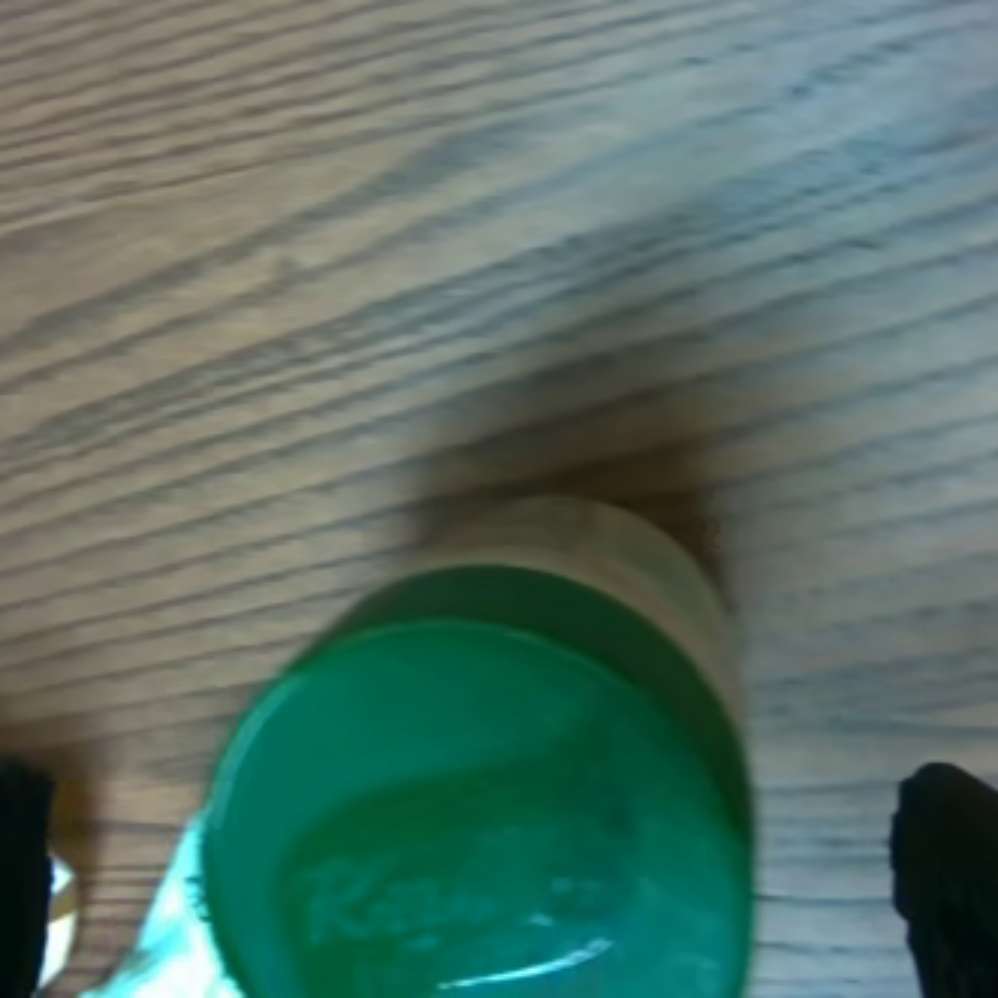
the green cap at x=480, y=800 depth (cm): 11
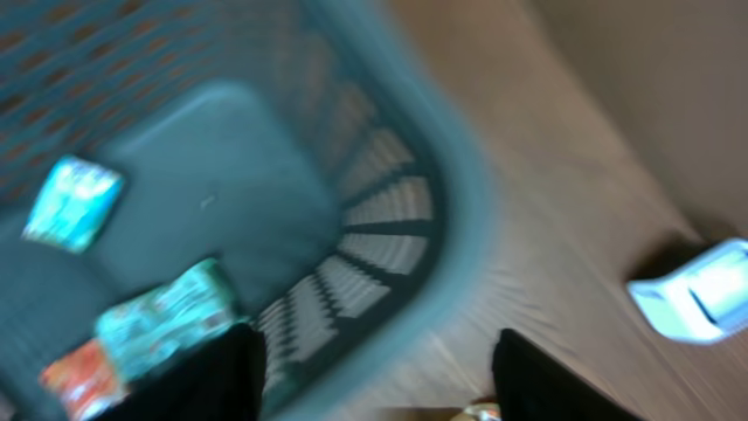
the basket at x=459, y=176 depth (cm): 18
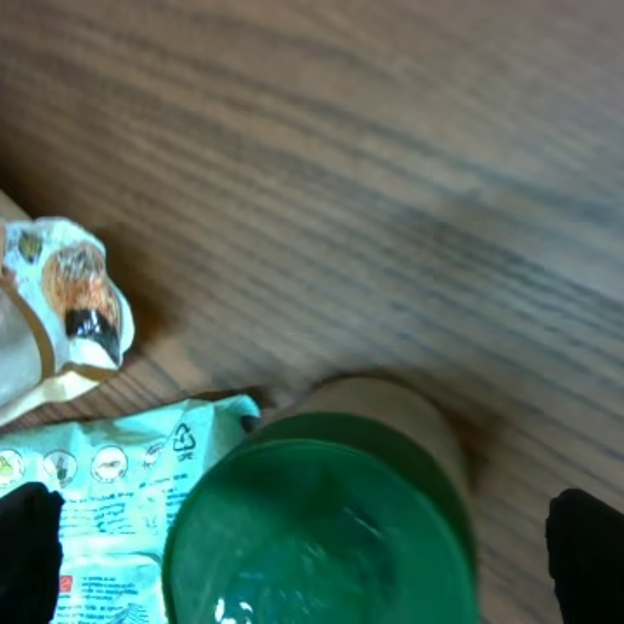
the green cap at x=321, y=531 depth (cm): 11
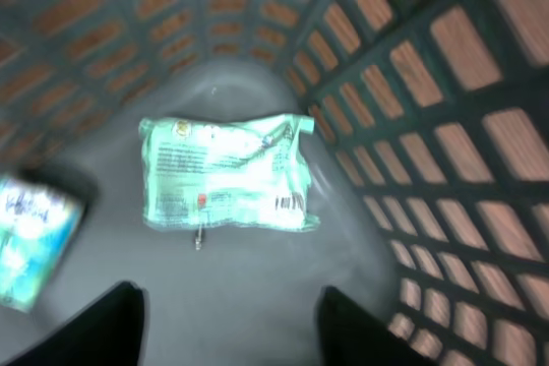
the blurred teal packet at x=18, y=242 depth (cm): 20
